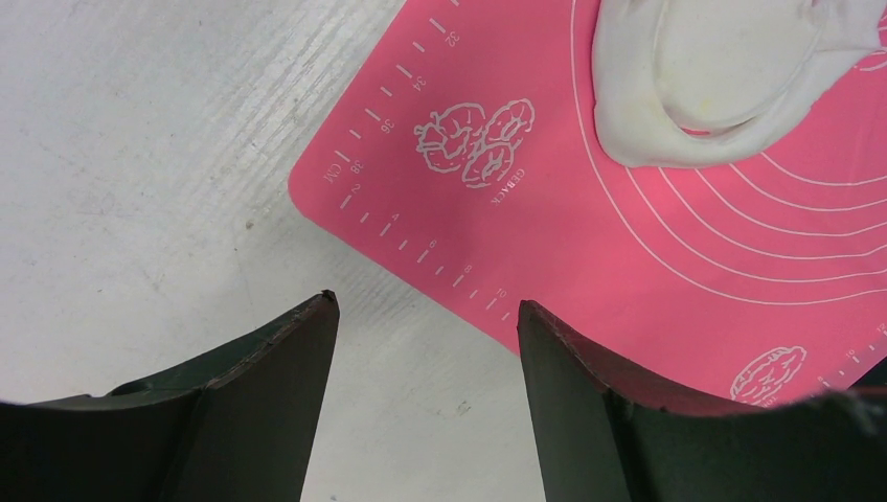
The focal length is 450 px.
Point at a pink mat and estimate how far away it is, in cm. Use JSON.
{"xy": [586, 230], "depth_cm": 19.1}
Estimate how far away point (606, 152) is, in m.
0.178
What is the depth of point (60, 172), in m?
0.160
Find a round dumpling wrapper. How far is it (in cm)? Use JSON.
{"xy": [732, 58], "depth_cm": 16.0}
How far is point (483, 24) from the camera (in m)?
0.157
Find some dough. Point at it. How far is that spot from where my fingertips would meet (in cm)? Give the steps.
Where the fingertips would meet: at (425, 308), depth ≈ 14.9 cm
Dough: at (633, 131), depth ≈ 16.9 cm
Forward = object depth - fingertip depth = 16.9 - 14.9 = 2.0 cm
Right of the fingertips ≈ 7.7 cm
Down from the fingertips ≈ -6.4 cm
Distance = √(forward² + right² + down²) = √(2.0² + 7.7² + (-6.4)²) = 10.2 cm
